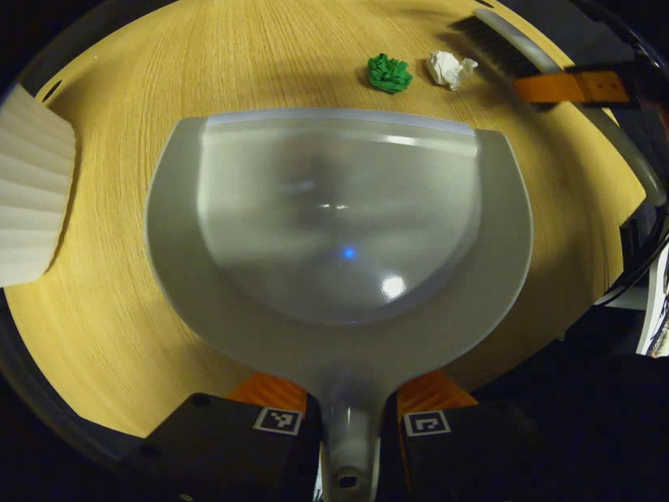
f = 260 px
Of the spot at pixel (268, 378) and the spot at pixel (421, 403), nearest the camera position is the spot at pixel (421, 403).
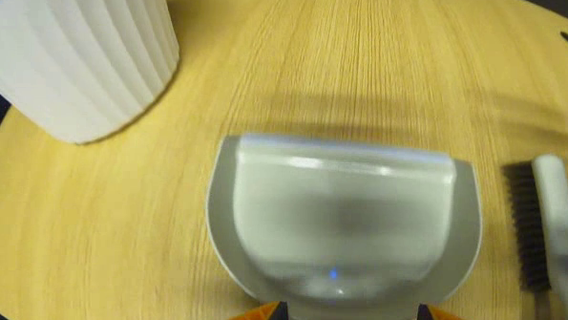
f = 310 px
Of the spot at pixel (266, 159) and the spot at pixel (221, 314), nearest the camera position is the spot at pixel (221, 314).
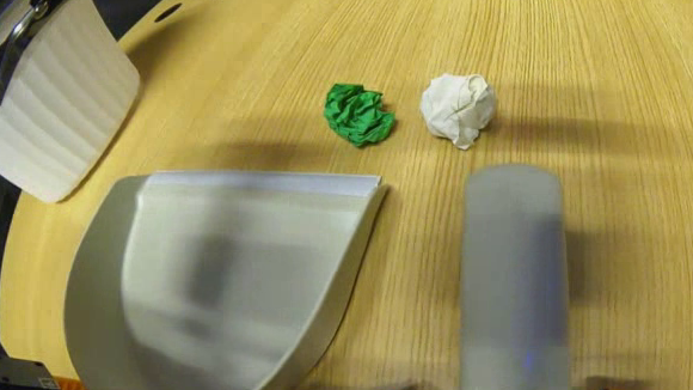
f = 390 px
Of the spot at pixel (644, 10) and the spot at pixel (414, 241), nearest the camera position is the spot at pixel (414, 241).
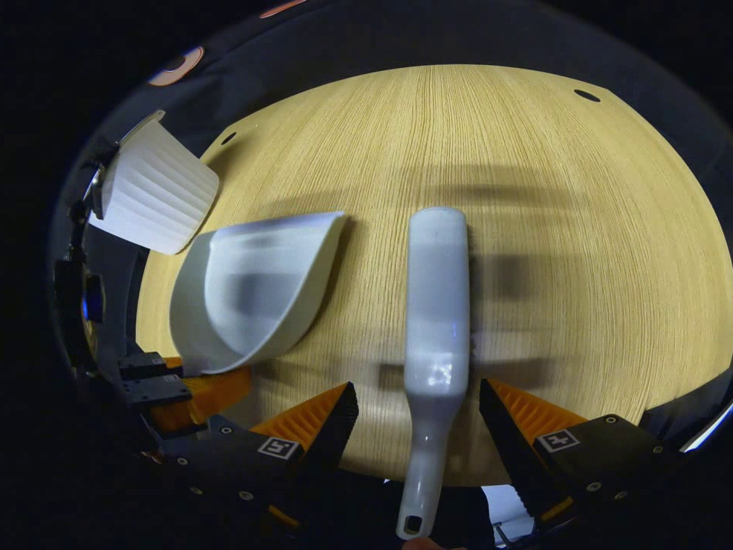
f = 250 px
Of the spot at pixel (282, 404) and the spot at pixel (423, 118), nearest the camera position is the spot at pixel (282, 404).
